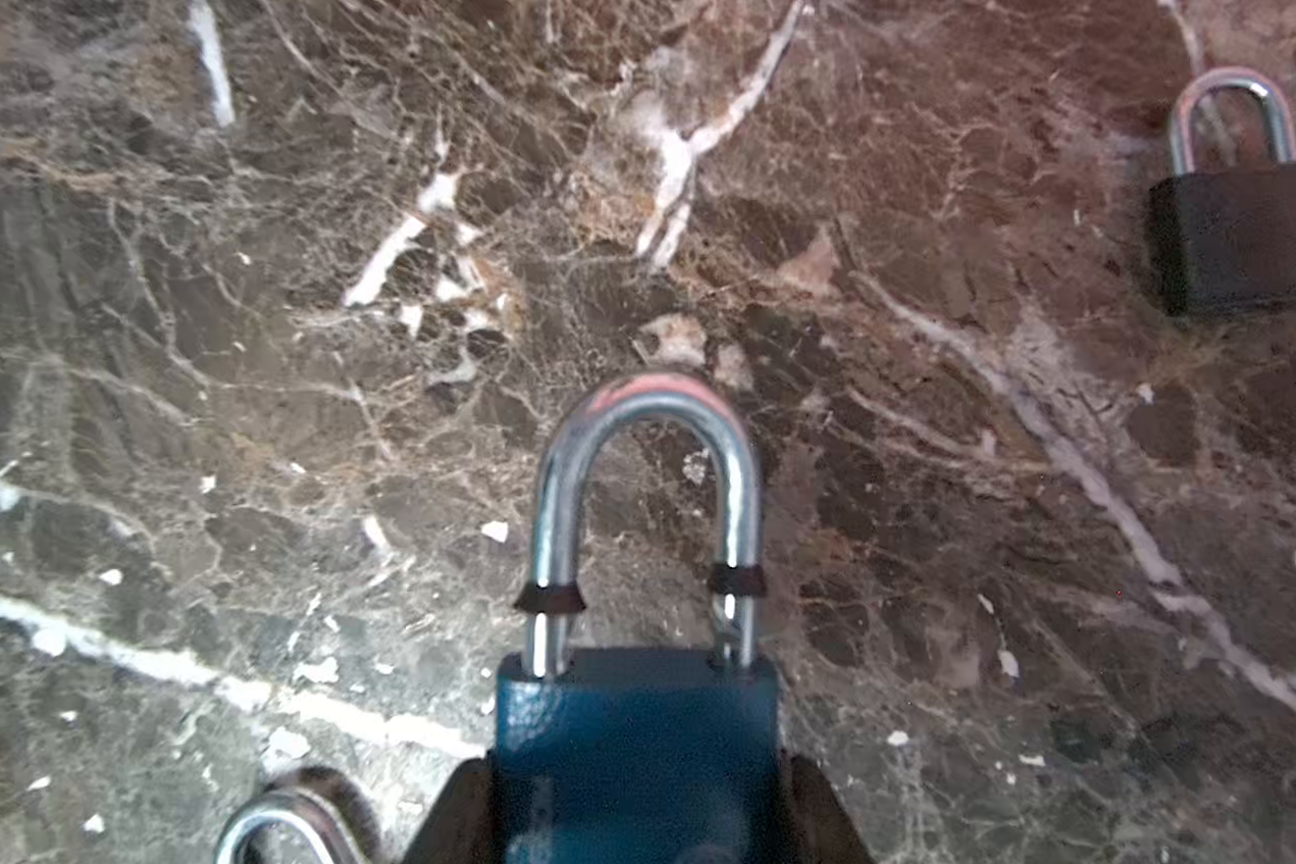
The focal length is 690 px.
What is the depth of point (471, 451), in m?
0.163
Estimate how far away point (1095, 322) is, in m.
0.156
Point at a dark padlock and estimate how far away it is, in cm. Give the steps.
Pixel: (637, 735)
Endpoints: (498, 671), (776, 673)
Size in the image = sqrt((776 - 498)^2 + (673 - 671)^2) = 278 px
Real size: about 3.6 cm
Depth = focal length * real size / size in the image = 690 * 3.6 / 278 = 8.9 cm
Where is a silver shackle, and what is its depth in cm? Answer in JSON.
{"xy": [651, 396], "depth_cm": 8.6}
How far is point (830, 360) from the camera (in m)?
0.159
